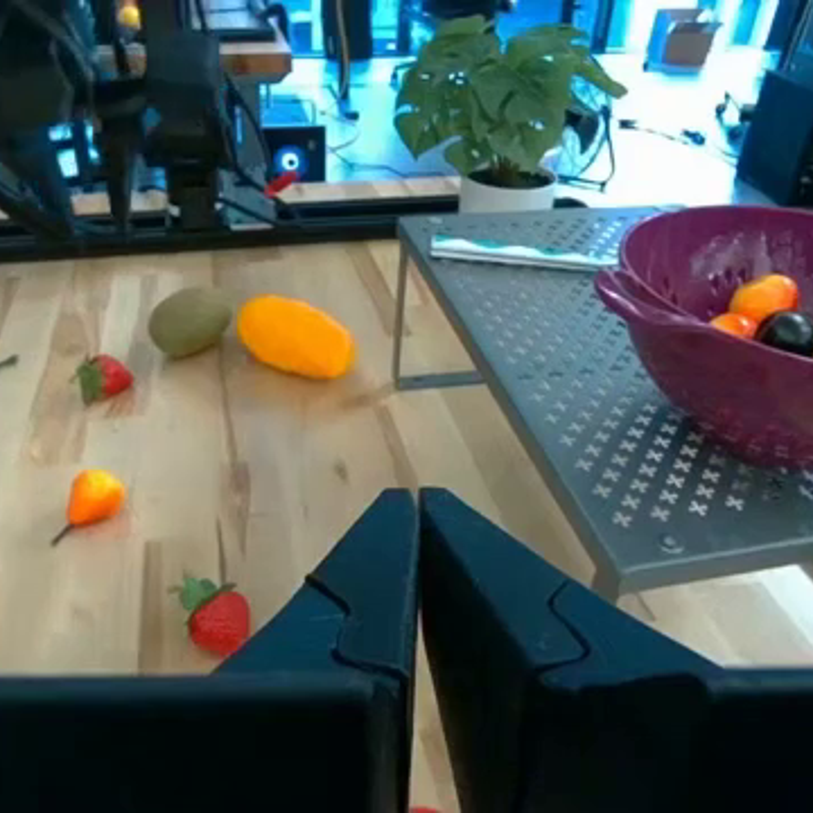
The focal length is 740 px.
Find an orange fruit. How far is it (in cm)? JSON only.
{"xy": [766, 294], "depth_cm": 32.6}
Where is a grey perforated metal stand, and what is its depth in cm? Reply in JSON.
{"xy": [687, 516], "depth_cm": 27.4}
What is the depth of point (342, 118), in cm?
376.8
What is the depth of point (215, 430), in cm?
52.9
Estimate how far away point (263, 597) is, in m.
0.409
